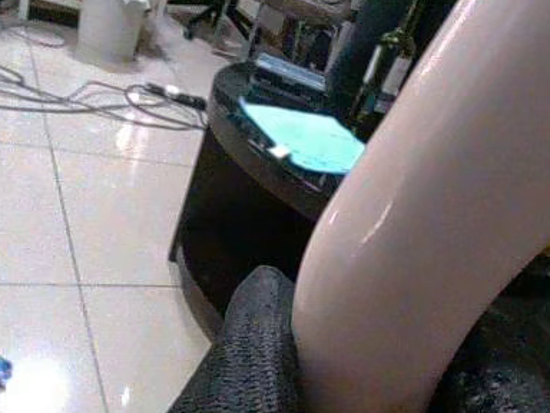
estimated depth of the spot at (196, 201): 1191 mm
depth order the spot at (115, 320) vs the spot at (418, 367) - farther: the spot at (115, 320)
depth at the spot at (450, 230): 61 mm
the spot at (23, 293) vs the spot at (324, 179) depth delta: 195 mm
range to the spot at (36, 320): 1018 mm
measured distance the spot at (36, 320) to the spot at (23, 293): 72 mm
